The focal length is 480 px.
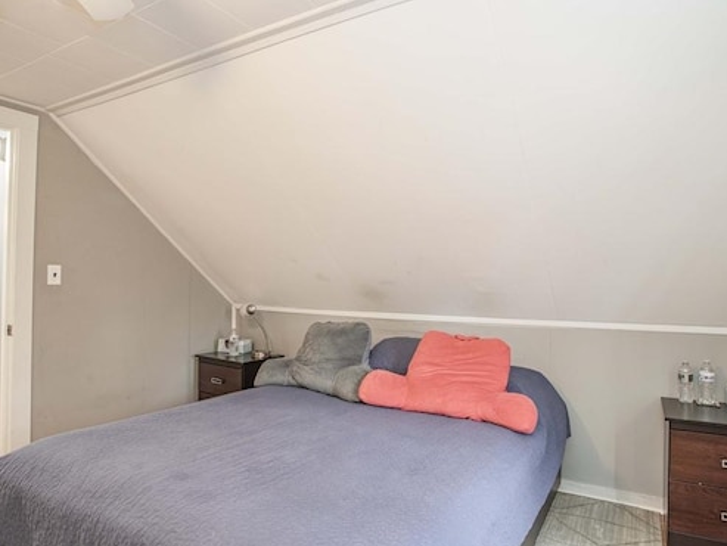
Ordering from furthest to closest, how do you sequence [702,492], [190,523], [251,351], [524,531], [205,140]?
1. [251,351]
2. [205,140]
3. [702,492]
4. [524,531]
5. [190,523]

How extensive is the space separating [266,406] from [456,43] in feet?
5.92

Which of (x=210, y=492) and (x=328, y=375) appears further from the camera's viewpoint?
(x=328, y=375)

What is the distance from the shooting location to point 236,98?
7.63 ft

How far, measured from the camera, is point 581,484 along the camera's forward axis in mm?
2604

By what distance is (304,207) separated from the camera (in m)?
2.76

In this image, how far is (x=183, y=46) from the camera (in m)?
2.12

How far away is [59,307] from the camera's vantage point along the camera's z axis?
3.09 metres

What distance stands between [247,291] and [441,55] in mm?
2628

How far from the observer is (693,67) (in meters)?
1.46

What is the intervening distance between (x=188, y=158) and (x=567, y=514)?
9.31 ft

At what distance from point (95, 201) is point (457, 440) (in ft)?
9.09

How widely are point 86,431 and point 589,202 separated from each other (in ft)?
7.34

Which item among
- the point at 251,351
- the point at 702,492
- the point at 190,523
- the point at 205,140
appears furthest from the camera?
the point at 251,351

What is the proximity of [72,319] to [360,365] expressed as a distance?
6.09ft

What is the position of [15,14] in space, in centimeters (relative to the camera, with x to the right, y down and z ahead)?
(-132, -99, 196)

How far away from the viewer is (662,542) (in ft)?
6.91

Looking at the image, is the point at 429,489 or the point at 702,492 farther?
the point at 702,492

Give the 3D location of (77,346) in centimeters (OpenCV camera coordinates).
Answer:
(-179, 46, 318)

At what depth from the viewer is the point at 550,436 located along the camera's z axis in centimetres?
215

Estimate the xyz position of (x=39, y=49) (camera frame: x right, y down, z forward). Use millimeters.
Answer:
(-1424, -986, 2257)

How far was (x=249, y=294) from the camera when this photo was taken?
389 cm
